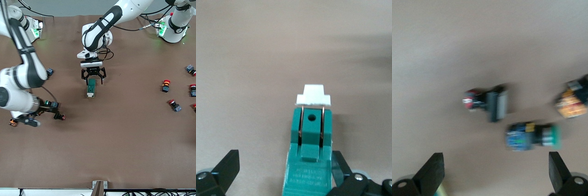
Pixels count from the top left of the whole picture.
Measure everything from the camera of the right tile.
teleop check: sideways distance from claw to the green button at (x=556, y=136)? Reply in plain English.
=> 0.084 m to the right to line up with the green button at (x=556, y=136).
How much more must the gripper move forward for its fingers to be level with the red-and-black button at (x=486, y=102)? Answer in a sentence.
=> The red-and-black button at (x=486, y=102) is 0.111 m ahead.
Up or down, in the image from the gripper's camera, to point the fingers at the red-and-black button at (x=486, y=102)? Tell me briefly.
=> Up, toward the red-and-black button at (x=486, y=102).
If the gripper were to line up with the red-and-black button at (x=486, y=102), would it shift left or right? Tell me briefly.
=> Left, I think.
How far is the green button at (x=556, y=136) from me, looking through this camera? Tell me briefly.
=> 0.268 m, roughly.
